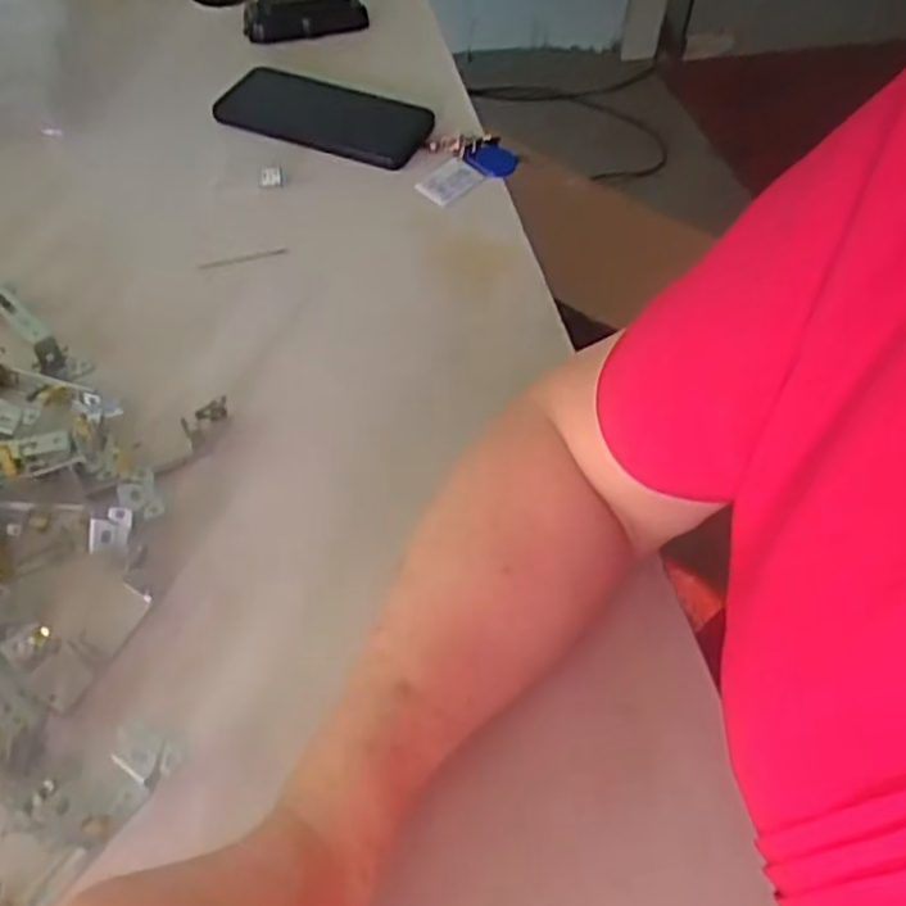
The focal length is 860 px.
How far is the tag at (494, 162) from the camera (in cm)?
66.1
